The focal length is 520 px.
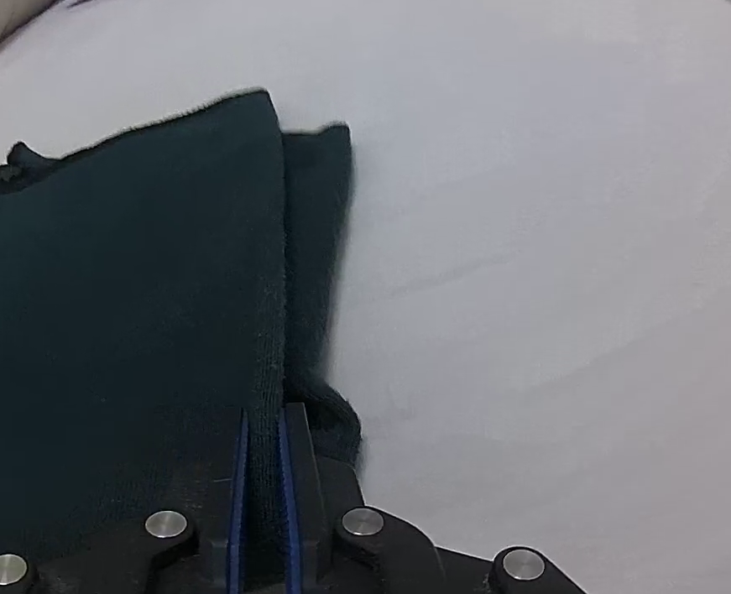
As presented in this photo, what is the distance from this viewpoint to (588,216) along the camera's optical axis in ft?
0.81

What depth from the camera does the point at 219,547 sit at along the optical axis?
7.8 cm

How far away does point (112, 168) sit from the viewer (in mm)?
271

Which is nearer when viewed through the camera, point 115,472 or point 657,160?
point 115,472

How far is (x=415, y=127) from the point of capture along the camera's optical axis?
0.990ft

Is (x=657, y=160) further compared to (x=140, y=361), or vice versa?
(x=657, y=160)

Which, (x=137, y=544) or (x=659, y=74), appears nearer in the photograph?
(x=137, y=544)

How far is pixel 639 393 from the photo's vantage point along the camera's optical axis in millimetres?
185

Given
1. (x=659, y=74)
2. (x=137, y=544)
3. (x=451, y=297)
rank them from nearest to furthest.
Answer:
(x=137, y=544), (x=451, y=297), (x=659, y=74)

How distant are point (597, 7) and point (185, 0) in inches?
18.43

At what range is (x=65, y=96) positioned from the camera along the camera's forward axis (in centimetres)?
39.8

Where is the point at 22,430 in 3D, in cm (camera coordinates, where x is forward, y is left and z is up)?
(17.4, 13.8, -5.6)

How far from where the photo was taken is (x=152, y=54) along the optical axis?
426 mm

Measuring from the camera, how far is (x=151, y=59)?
0.42 metres

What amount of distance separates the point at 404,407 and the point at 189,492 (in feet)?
0.36

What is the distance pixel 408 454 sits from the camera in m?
0.18

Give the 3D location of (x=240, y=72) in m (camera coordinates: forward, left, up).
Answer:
(0.373, 0.092, 0.177)

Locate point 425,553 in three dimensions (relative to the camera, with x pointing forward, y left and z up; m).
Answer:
(0.078, -0.011, -0.041)

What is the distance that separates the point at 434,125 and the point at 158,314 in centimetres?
19.7

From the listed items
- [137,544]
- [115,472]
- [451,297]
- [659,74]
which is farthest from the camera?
[659,74]

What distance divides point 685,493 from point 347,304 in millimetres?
161

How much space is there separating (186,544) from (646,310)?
207mm

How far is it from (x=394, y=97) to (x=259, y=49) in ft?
0.49
